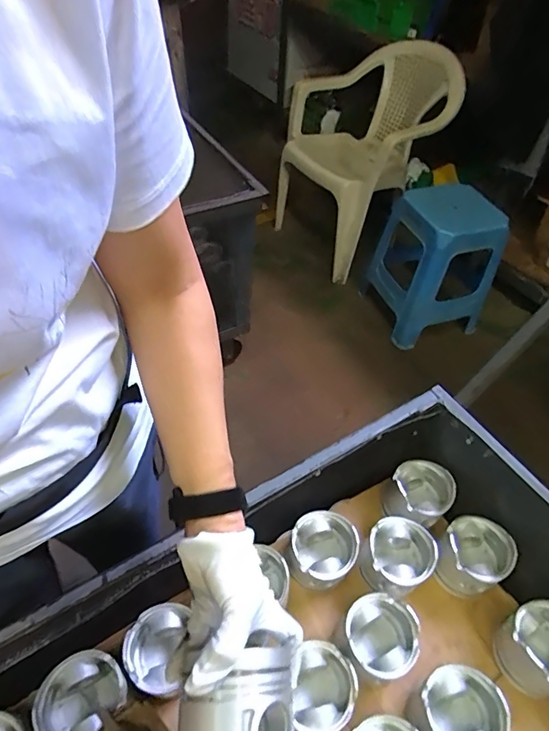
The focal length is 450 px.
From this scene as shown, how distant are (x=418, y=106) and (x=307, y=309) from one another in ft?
2.675

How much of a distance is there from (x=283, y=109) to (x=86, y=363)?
99.55 inches

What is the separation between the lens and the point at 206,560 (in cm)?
37.6

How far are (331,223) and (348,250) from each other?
0.239 meters

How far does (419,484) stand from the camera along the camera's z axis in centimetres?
74.0

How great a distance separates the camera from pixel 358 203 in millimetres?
1546

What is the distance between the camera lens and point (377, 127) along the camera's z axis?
1.740 m

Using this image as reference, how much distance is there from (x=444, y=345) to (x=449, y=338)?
0.098ft

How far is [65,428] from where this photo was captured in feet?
1.121

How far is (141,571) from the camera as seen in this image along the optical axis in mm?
511

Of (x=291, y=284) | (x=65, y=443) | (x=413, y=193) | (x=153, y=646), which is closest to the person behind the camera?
(x=65, y=443)

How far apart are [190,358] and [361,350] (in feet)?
4.565

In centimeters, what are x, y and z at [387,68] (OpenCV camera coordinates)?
(42.0, -110.3, 168.9)

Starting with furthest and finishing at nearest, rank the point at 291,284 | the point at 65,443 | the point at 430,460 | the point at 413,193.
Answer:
the point at 291,284 > the point at 413,193 > the point at 430,460 > the point at 65,443

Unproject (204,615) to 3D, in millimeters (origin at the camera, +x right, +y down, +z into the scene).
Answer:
(-65, 229, 417)

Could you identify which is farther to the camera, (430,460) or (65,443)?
(430,460)

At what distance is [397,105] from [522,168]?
504mm

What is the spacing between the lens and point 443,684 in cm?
54.7

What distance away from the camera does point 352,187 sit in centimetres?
153.9

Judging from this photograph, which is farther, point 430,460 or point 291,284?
point 291,284

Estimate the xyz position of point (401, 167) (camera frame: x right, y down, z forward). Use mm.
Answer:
(475, -742, 1701)

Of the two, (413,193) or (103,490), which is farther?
(413,193)

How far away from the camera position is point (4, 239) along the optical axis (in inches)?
7.63
